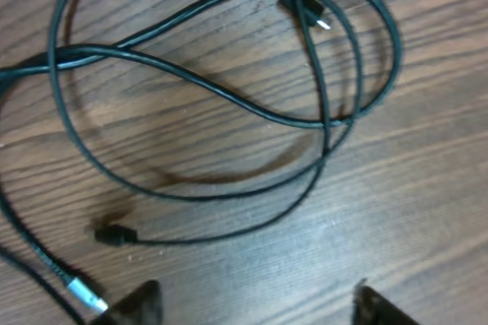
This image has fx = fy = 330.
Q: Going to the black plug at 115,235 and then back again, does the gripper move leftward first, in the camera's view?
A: yes
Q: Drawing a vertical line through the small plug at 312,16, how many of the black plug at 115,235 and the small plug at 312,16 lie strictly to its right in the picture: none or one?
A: none
